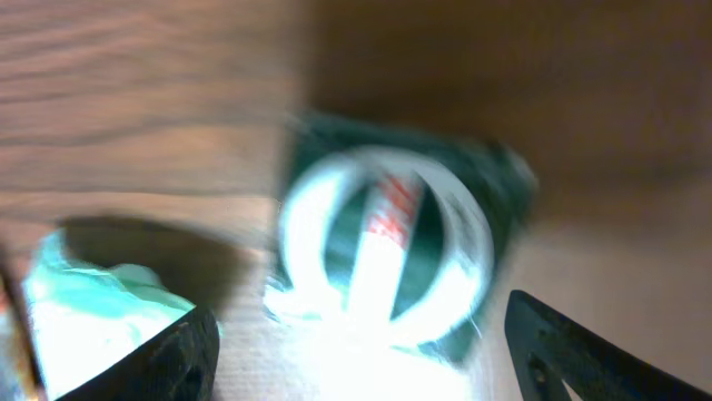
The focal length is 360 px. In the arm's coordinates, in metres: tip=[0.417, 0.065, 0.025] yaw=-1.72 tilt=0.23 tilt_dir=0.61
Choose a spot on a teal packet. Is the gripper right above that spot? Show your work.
Teal packet: pixel (404, 209)
Where the gripper would land: (355, 320)
Gap right in the image ≈ 0.011 m
Gap up in the image ≈ 0.032 m
Image right, in the arm's axes = (cos(yaw), sin(yaw)) = (cos(-1.72), sin(-1.72)) = (-0.149, -0.989)
Image up, in the arm's axes = (-sin(yaw), cos(yaw)) = (0.989, -0.149)
Move = gap right × image right + gap up × image up = 0.011 × (-0.149, -0.989) + 0.032 × (0.989, -0.149) = (0.030, -0.016) m
Goal = tip + move = (0.417, 0.065) + (0.030, -0.016) = (0.447, 0.049) m
Length of the move = √(0.030² + (-0.016)²) = 0.034 m
Lined up (within 0.02 m)? 0.034 ≥ 0.02, so no
